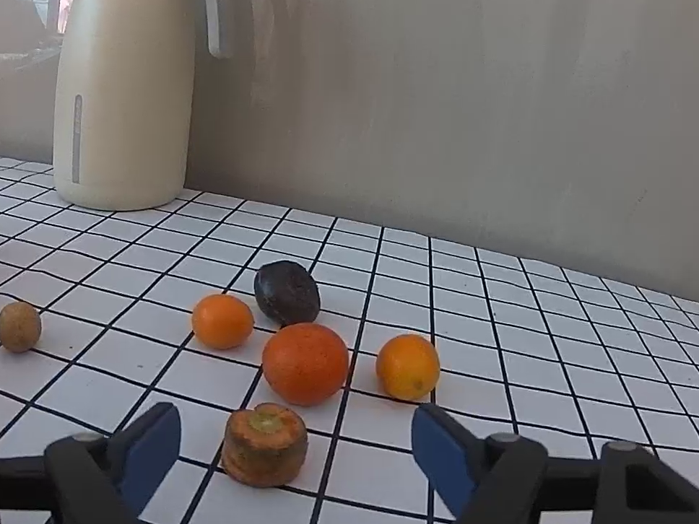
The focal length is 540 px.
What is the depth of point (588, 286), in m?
0.471
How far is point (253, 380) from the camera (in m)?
0.280
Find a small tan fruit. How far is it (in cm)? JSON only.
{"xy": [21, 325], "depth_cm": 25.8}
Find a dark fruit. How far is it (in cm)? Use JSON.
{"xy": [285, 289], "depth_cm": 32.5}
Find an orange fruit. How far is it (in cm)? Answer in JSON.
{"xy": [305, 357], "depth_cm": 25.2}
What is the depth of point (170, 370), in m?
0.277
